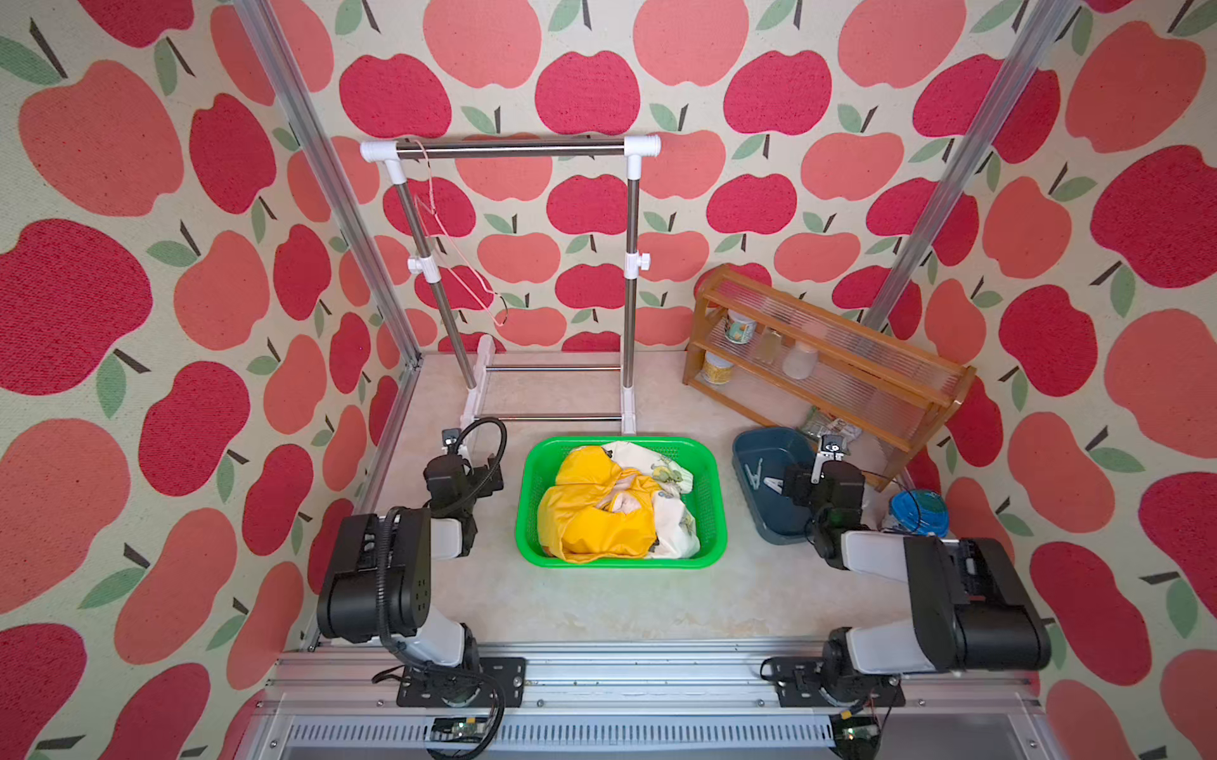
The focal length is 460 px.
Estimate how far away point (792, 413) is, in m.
1.103
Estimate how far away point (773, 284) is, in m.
1.114
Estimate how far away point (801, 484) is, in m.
0.859
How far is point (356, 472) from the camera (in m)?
1.018
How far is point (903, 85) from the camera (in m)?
0.809
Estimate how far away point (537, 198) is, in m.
0.960
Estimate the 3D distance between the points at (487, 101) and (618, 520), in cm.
79.2
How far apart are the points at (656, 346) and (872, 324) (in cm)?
54.6
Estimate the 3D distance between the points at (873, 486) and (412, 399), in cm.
105.9
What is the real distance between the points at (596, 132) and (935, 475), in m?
0.967
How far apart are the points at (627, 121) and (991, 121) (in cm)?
63.3
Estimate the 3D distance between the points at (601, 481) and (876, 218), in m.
0.805
